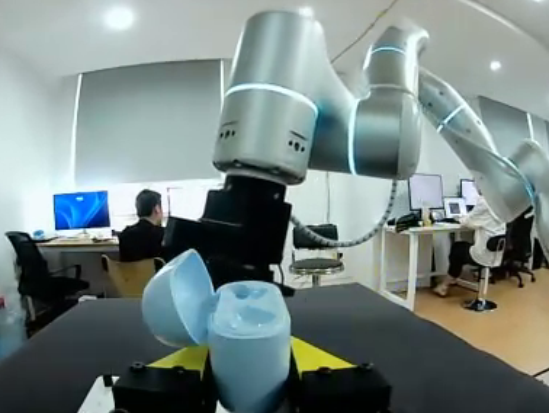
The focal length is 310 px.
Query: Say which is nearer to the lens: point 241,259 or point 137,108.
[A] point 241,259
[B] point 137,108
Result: [A] point 241,259
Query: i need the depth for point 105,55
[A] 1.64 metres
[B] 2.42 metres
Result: [B] 2.42 metres
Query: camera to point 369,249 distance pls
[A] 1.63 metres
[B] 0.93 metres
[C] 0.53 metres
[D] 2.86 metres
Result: [D] 2.86 metres
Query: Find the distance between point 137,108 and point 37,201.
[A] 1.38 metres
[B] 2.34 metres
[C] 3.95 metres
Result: [A] 1.38 metres
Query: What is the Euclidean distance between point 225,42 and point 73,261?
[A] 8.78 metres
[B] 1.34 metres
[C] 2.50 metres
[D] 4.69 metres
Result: [C] 2.50 metres
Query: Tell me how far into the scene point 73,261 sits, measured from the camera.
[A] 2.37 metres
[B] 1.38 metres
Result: [A] 2.37 metres
